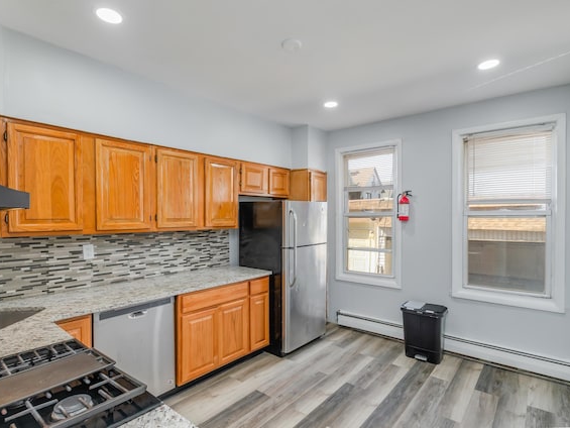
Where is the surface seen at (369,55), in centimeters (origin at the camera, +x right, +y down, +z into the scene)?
(63, -118, 239)

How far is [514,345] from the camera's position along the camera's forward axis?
3.22m

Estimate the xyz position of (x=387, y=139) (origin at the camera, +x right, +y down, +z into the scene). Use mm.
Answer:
(1272, -920, 4011)

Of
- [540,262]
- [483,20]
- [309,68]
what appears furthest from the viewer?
[540,262]

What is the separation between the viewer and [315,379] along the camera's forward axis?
299 centimetres

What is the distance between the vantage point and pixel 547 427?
7.69ft

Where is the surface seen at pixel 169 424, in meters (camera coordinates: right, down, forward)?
(-0.33, 0.60, 0.91)

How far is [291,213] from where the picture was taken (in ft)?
11.3

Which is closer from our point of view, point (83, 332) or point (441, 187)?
point (83, 332)

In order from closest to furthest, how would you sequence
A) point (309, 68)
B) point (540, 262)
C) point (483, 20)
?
1. point (483, 20)
2. point (309, 68)
3. point (540, 262)

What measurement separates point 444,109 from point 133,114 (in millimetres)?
3202

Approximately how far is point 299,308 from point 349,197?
1.72 meters

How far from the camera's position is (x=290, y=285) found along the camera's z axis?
3472mm

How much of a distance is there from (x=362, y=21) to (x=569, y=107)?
7.53ft

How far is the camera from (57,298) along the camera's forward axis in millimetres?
2305

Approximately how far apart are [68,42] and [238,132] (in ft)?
5.87

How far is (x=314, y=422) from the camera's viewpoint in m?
2.36

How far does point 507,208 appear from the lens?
332cm

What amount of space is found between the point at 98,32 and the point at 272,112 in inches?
77.7

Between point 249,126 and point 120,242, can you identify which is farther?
point 249,126

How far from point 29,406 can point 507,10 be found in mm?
2853

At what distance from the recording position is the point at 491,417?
2.46m

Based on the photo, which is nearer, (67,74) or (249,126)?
(67,74)
